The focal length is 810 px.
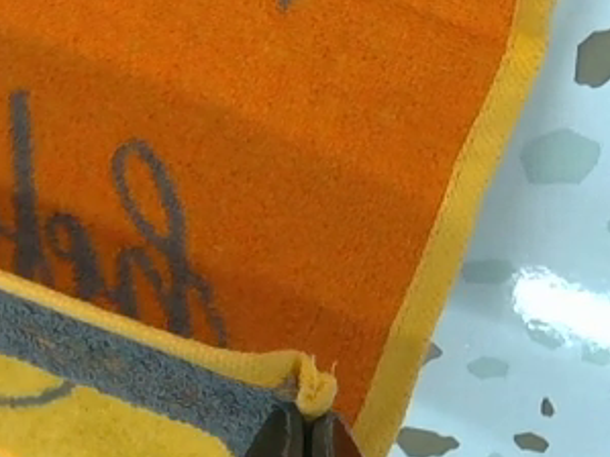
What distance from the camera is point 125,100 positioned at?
0.214m

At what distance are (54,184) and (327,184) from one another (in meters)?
0.074

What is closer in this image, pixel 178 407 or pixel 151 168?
pixel 178 407

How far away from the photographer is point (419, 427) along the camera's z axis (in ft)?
0.778

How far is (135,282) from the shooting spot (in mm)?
221

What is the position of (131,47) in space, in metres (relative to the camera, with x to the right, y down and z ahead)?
(-0.044, -0.045, 0.212)

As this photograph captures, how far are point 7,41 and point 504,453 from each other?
18.1 cm

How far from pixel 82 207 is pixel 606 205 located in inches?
5.48

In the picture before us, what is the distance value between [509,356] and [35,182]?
140 mm

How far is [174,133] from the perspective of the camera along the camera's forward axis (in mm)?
213

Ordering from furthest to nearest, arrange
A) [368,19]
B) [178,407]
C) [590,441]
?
[590,441] > [368,19] > [178,407]

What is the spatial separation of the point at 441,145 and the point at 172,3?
0.249 feet

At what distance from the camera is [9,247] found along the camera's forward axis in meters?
0.225

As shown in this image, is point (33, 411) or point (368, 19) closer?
point (368, 19)

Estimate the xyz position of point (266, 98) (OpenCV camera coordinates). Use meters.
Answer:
(-0.010, -0.032, 0.209)

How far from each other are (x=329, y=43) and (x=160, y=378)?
9.5 centimetres

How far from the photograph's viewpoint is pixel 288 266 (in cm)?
21.3

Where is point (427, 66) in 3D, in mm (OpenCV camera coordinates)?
(30, -39, 202)

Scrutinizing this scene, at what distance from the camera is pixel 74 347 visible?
158mm

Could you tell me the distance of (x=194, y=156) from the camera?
0.700ft

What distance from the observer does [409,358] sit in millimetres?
210

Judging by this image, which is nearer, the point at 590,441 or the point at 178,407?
the point at 178,407

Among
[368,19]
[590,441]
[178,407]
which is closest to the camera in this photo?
[178,407]
